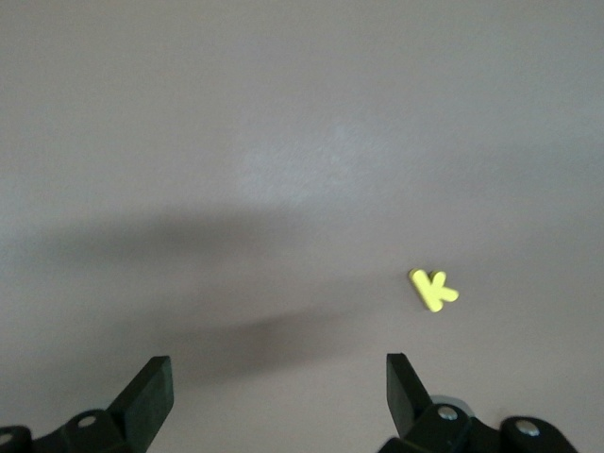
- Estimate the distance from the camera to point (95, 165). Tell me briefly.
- The picture puts point (95, 165) at a depth of 22.8 cm.
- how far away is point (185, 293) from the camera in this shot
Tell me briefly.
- Point (185, 293) has a depth from the camera of 24.0 cm.
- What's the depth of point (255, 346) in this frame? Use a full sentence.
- In this image, the depth of point (255, 346) is roughly 24.8 cm.
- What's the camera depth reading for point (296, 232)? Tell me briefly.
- The range from the camera to point (296, 232) is 24.6 cm.
